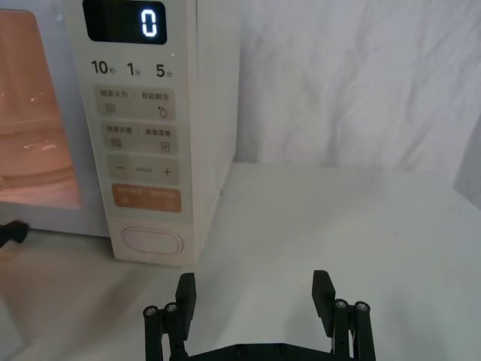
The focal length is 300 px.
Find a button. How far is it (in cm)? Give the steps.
Position in the image: (152, 242)
Edges: (122, 237), (182, 245)
Apparent size = √((182 - 122)² + (245 - 237)²) = 61 px
Physical size ≈ 5.6 cm
Depth = focal length · physical size / apparent size = 300 · 5.6 / 61 = 27.5 cm
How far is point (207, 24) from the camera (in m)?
0.216
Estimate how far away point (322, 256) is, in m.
0.323
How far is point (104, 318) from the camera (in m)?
0.244
